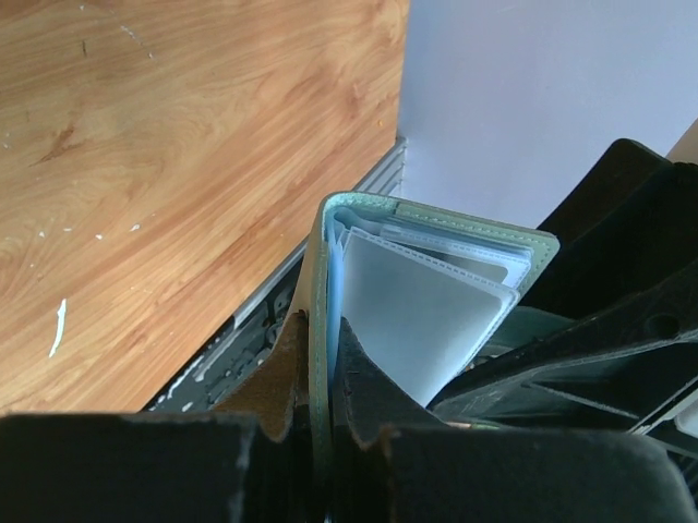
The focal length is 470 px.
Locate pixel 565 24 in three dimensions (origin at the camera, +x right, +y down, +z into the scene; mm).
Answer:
(262, -288, 583)

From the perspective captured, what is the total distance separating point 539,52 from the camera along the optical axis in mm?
612

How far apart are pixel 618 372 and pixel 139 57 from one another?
0.886 ft

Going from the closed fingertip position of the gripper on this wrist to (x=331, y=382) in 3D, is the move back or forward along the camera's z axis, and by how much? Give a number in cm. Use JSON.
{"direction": "back", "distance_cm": 5.8}

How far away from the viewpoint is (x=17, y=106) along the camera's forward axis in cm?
19.6

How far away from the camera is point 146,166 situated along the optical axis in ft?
0.903

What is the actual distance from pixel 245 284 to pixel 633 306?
330 millimetres

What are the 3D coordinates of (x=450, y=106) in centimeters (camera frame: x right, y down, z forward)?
(14.8, -22.7, 69.6)

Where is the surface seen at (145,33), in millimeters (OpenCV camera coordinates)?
(-109, -123, 247)

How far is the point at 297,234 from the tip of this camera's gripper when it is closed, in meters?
0.352

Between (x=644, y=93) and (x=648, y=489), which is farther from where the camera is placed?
(x=644, y=93)

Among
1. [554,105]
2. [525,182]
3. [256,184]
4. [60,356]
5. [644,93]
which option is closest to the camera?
[60,356]

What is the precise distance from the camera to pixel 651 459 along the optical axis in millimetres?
34

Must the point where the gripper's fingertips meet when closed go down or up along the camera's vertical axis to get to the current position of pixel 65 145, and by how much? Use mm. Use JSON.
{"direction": "up", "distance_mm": 76}

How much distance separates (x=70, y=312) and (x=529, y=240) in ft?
0.786

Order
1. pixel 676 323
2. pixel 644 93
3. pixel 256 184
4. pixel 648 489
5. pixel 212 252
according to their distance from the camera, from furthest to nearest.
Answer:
pixel 644 93
pixel 256 184
pixel 212 252
pixel 676 323
pixel 648 489

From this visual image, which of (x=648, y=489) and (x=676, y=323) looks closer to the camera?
(x=648, y=489)

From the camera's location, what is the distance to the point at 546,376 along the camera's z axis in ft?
0.545

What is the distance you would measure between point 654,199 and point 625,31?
501 mm

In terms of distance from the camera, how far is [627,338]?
0.155 metres

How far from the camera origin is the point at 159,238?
304 mm

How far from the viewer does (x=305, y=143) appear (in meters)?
0.453

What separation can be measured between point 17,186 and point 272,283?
28.5 cm

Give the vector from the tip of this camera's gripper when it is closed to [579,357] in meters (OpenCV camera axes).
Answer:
(0.084, 0.013, 0.009)

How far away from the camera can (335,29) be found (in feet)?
1.439

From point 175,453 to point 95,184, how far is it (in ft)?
0.829

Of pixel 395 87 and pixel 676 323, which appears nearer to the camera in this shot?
pixel 676 323
